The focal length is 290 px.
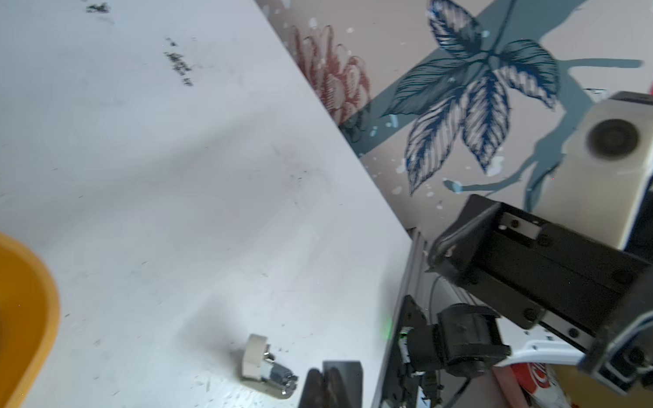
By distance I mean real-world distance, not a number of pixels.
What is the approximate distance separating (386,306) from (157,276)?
0.374m

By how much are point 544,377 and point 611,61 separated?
2.140ft

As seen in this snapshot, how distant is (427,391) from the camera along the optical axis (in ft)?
1.624

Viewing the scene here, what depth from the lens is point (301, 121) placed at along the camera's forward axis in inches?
21.63

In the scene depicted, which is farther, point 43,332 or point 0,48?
point 0,48

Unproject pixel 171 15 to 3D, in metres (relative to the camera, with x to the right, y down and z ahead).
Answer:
(-0.214, -0.243, 0.411)

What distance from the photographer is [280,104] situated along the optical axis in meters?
0.519

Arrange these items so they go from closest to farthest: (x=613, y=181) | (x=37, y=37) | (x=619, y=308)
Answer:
(x=619, y=308)
(x=613, y=181)
(x=37, y=37)

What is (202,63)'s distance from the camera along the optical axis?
0.418m

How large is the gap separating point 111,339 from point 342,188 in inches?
16.12

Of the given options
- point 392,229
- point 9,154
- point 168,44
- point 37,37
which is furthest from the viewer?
point 392,229

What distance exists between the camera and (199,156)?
1.153 ft

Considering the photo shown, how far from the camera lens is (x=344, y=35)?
60.8cm

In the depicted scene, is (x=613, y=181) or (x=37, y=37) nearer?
(x=613, y=181)

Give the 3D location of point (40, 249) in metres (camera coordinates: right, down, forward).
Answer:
(-0.212, 0.032, 0.214)

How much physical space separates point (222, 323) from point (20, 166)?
0.204 meters

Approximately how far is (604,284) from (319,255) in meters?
0.318

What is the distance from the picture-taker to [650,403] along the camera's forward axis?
2.498ft

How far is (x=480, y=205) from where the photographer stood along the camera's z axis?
206 mm

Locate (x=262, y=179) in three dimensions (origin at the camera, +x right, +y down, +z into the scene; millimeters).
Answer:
(-90, -32, 414)

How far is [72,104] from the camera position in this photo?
0.271 meters

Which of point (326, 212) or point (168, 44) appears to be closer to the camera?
point (168, 44)

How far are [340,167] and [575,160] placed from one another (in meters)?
0.420
